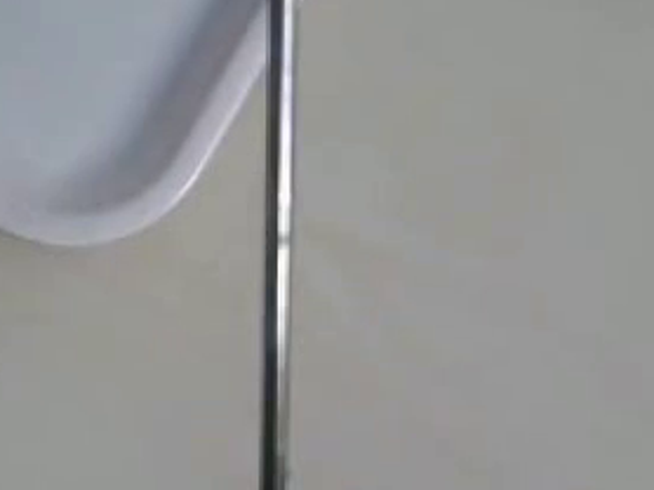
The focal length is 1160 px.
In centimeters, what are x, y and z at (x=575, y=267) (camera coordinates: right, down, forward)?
(5.1, 0.5, 24.1)

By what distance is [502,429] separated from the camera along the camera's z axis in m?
0.234

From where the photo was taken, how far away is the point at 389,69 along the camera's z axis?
0.814 feet

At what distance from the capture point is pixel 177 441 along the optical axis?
233 millimetres

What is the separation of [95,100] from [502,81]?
0.086m

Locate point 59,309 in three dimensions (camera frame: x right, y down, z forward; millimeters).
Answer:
(-55, 13, 238)

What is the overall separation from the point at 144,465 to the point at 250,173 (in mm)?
64

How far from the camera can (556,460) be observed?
233mm

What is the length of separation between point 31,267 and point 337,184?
0.217 feet

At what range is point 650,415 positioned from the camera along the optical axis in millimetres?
235

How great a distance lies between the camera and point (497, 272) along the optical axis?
0.789ft

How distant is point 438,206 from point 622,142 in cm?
4.0

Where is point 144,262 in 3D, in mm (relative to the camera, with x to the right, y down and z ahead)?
(-38, 4, 240)

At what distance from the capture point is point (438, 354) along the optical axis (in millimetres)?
237

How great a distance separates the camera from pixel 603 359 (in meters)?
0.237

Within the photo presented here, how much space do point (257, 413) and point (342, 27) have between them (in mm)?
84

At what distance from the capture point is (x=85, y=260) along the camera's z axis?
0.786ft

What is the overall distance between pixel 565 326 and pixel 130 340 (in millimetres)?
89
